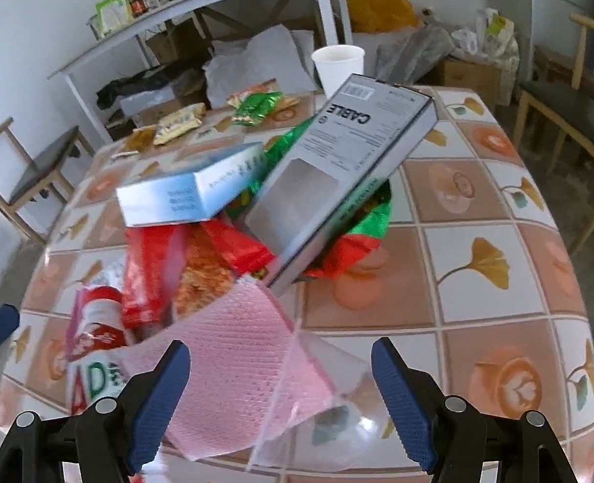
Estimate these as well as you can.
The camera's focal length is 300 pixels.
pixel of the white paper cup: (337, 68)
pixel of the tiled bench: (492, 260)
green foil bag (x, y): (367, 221)
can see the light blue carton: Yes.
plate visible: No.
